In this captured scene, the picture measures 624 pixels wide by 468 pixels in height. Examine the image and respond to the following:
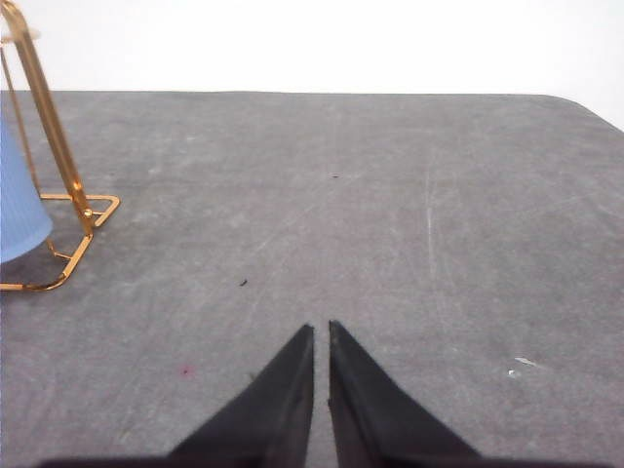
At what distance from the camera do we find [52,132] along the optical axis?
0.985ft

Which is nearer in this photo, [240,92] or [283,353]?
[283,353]

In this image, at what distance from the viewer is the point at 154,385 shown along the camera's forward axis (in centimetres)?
24.1

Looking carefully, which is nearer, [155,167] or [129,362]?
[129,362]

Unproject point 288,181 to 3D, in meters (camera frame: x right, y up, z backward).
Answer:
(-0.032, 0.051, -0.437)

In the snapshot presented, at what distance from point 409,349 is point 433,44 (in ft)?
1.718

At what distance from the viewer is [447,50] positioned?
648 millimetres

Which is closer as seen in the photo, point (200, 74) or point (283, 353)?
point (283, 353)

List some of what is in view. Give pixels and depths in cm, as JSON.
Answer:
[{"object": "rack", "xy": [58, 160], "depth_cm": 31.2}]

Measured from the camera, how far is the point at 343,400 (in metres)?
0.092

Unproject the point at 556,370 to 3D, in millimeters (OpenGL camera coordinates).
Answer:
(135, -78, -253)

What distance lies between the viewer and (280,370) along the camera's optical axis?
0.096m

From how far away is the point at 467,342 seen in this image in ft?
0.881

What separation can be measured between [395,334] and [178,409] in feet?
0.428

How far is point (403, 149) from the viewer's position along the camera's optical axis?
1.660ft

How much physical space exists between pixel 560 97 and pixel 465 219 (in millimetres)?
432

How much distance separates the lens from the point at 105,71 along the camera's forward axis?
66.3cm

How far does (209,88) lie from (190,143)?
0.207 meters
